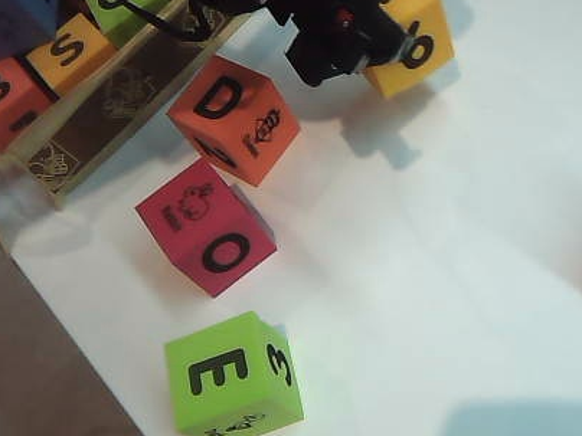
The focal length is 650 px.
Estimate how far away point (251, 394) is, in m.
0.323
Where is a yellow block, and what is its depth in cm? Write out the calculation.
Pixel: (81, 48)
Edge pixels: (42, 78), (99, 31)
Apparent size = √((99 - 42)² + (78 - 31)²) = 74 px
Real size ≈ 5.0 cm
Distance = focal length × real size / apparent size = 650 × 5.0 / 74 = 43.9 cm
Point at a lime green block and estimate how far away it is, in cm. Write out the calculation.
Pixel: (231, 370)
Edge pixels: (174, 403), (290, 360)
Apparent size = √((290 - 174)² + (403 - 360)²) = 124 px
Real size ≈ 6.6 cm
Distance = focal length × real size / apparent size = 650 × 6.6 / 124 = 34.6 cm
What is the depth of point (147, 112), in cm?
48.1
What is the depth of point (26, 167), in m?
0.439
